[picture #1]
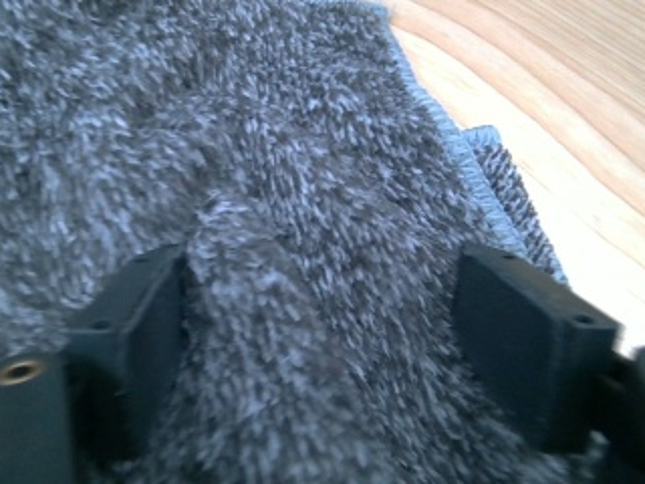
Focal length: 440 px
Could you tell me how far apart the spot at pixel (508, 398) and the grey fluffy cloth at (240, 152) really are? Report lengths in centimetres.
7.8 centimetres.
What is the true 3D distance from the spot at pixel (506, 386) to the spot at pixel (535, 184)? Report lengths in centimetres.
6.7 centimetres.
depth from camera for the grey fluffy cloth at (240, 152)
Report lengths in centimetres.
10.9 centimetres.
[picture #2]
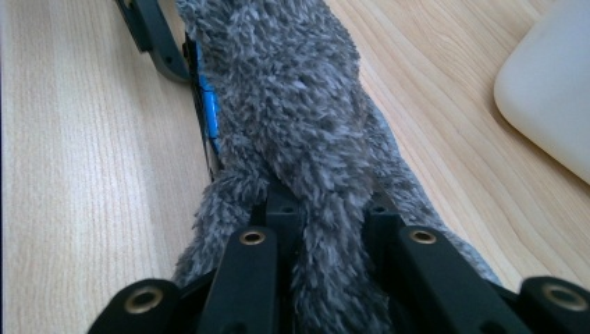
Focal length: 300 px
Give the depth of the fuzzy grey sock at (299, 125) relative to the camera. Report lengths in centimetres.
8.7 centimetres.
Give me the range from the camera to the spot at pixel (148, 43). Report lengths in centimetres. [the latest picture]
15.0 centimetres.
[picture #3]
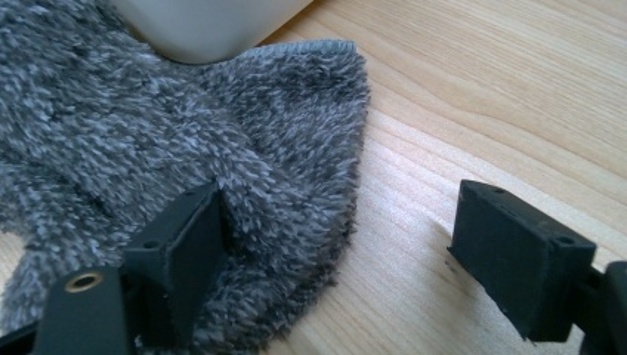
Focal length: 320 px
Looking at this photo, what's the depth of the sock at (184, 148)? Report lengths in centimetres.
9.3 centimetres.
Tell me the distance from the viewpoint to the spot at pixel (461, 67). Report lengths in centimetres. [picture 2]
22.3 centimetres.
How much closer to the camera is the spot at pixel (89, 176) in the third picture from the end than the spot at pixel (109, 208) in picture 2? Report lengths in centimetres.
2.7 centimetres.
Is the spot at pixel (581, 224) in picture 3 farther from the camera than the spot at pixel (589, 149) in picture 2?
No.
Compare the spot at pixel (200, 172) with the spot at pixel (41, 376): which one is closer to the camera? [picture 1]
The spot at pixel (41, 376).
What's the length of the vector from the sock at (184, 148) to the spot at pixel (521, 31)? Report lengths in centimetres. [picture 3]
16.5 centimetres.
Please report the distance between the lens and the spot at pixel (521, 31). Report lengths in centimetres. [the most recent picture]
15.6 centimetres.
